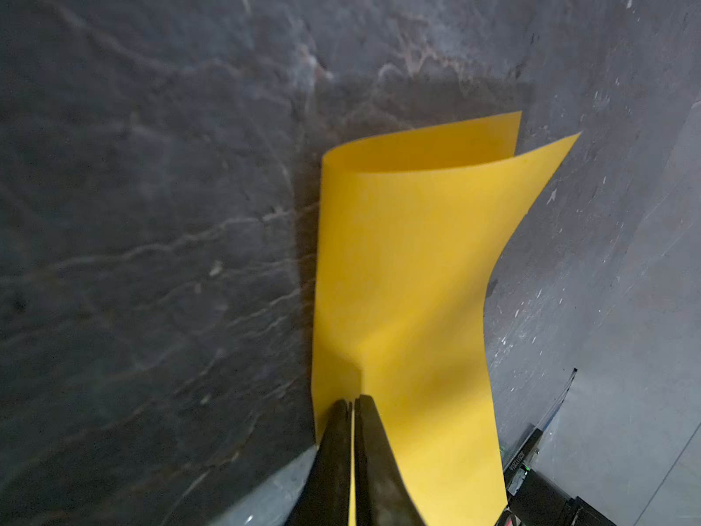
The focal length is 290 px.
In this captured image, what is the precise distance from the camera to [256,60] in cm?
4.6

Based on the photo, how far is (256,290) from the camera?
0.202 ft

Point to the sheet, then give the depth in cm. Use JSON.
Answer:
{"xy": [406, 273], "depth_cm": 8.9}

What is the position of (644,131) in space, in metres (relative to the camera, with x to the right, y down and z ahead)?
(0.270, -0.113, 0.263)

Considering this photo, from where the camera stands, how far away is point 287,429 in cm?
8.4

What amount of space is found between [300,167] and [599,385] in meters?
0.796

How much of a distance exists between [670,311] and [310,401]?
0.725m

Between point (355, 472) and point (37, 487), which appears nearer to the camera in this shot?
point (37, 487)

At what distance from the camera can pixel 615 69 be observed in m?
0.156

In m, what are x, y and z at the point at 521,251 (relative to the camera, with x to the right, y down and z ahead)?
(0.091, -0.006, 0.156)

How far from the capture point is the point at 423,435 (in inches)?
5.34

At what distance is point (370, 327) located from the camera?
0.089 m

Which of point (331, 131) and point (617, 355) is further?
point (617, 355)

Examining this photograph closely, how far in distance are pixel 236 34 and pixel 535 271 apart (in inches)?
7.85

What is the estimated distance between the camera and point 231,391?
0.218 ft

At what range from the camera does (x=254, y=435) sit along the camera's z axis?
0.250 ft

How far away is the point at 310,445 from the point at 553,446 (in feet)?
2.716

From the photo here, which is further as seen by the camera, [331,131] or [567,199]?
[567,199]
